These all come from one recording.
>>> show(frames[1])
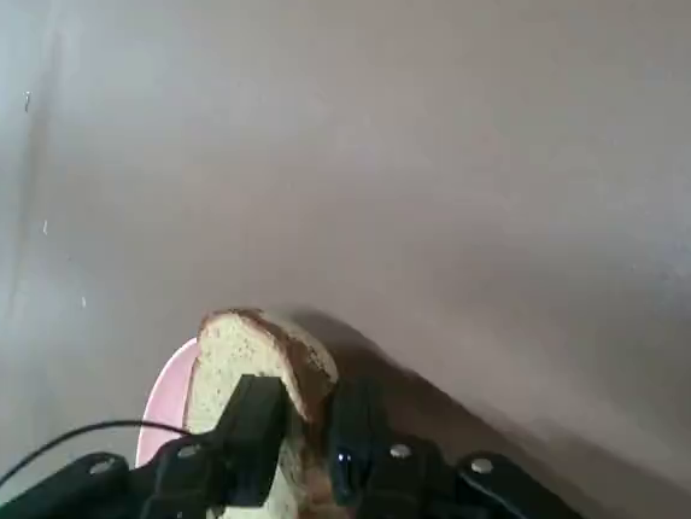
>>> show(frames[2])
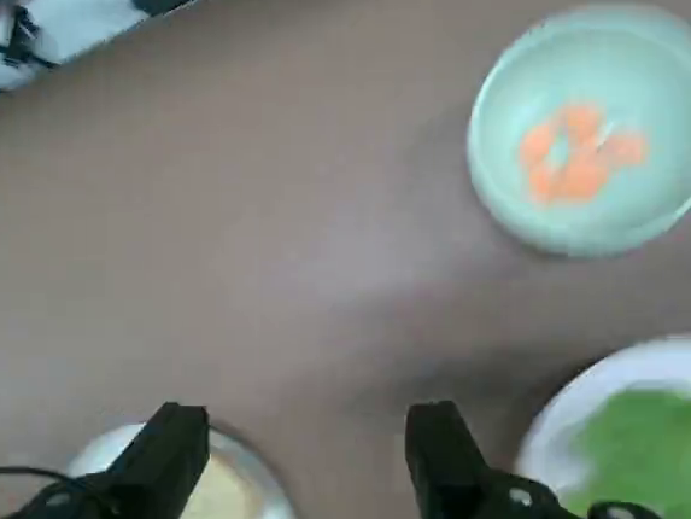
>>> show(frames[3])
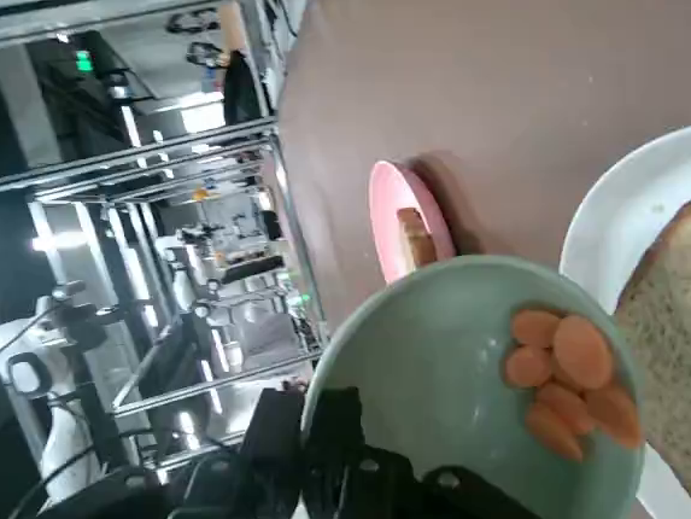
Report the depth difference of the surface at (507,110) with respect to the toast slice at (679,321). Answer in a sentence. Along the optical axis, the surface at (507,110) is offset behind the toast slice at (679,321) by 4.3 in.
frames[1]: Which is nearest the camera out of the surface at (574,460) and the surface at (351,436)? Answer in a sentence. Measured from the camera, the closer of the surface at (574,460) and the surface at (351,436) is the surface at (351,436).
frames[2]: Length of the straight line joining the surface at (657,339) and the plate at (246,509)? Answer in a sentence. The segment joining the surface at (657,339) and the plate at (246,509) has a length of 10.6 in.
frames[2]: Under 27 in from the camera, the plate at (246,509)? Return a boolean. True
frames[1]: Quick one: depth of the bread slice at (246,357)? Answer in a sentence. The estimated depth of the bread slice at (246,357) from the camera is 7.2 in.
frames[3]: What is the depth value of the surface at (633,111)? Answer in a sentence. Along the camera's viewing axis, the surface at (633,111) is 7.5 in out.
